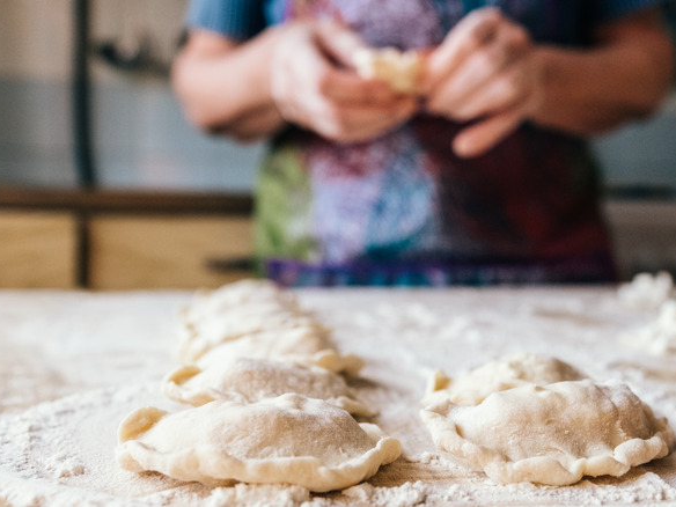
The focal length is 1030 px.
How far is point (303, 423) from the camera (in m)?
0.359
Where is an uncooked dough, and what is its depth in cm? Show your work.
Pixel: (257, 445)
Opposite edges: (120, 440), (398, 447)
Size in the image = sqrt((398 - 120)**2 + (447 - 440)**2) = 278 px
True size ~ 9.5 cm
Depth = focal length * true size / size in the image = 1030 * 9.5 / 278 = 35.2 cm
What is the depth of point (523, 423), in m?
0.367
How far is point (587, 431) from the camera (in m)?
0.367
